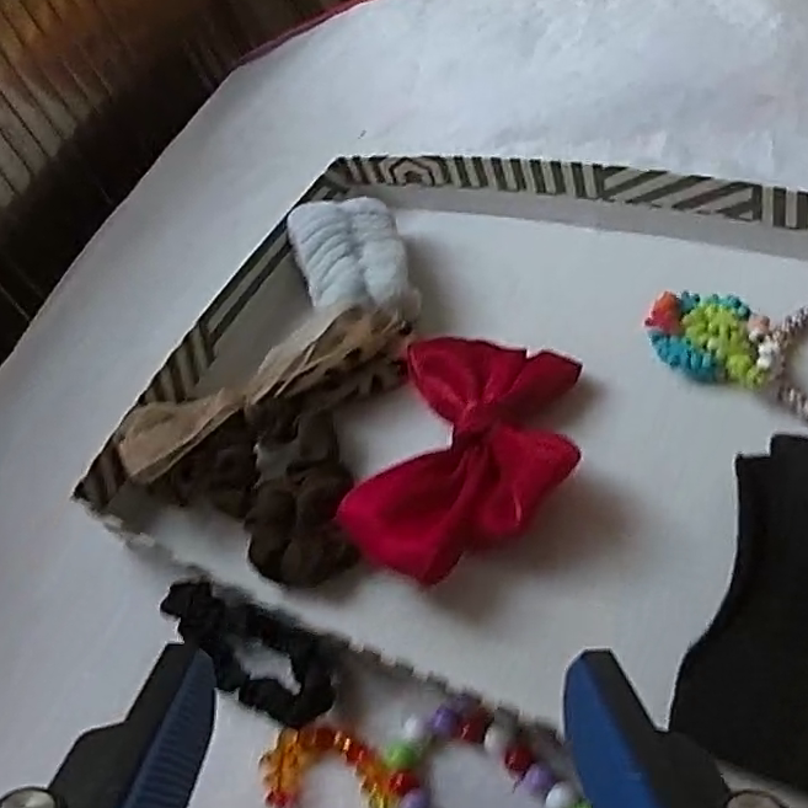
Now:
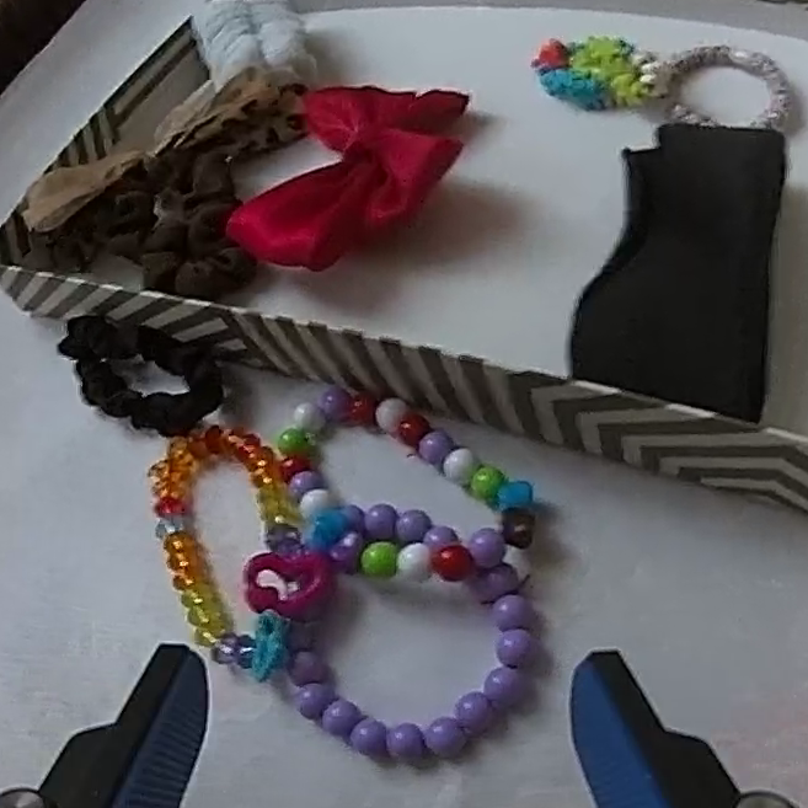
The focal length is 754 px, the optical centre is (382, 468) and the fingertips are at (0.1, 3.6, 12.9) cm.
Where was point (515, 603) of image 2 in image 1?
out of view
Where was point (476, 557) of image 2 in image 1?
out of view
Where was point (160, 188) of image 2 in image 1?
[261, 434]
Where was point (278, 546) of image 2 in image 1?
out of view
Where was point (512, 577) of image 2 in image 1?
out of view
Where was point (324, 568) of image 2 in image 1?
out of view
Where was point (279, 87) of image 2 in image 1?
[384, 335]
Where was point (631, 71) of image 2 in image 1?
[748, 351]
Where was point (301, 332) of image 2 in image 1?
[417, 665]
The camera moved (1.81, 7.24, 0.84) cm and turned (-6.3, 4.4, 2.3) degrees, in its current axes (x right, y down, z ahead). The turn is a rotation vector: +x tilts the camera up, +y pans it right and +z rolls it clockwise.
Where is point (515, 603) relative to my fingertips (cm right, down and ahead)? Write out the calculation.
In image 1: out of view, so can't triangulate
Estimated depth: about 17.8 cm
Right of the camera = (x - centre x) * depth / focal length = (515 - 382) * 17.8 / 754 = 3.1 cm
Down from the camera = (y - centre y) * depth / focal length = (603 - 468) * 17.8 / 754 = 3.2 cm
Offset = (right, down, depth) - fingertips = (3.1, 3.2, 17.8) - (0.1, 3.6, 12.9) = (3.0, -0.4, 4.9) cm
Between the fingers? no
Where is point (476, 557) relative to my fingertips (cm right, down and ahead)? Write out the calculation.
In image 1: out of view, so can't triangulate
Estimated depth: about 17.9 cm
Right of the camera = (x - centre x) * depth / focal length = (476 - 382) * 17.9 / 754 = 2.2 cm
Down from the camera = (y - centre y) * depth / focal length = (557 - 468) * 17.9 / 754 = 2.1 cm
Offset = (right, down, depth) - fingertips = (2.2, 2.1, 17.9) - (0.1, 3.6, 12.9) = (2.1, -1.5, 5.0) cm
Between the fingers? no
